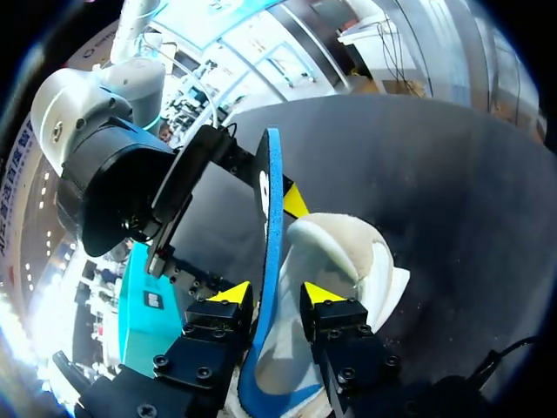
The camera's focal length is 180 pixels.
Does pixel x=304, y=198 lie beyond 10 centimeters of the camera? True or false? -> True
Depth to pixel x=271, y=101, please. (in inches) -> It's about 97.4 inches away.
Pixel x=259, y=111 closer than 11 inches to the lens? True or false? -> False
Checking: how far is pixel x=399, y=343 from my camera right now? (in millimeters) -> The depth is 111 millimeters.
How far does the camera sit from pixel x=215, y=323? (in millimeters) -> Estimated at 69 millimeters.
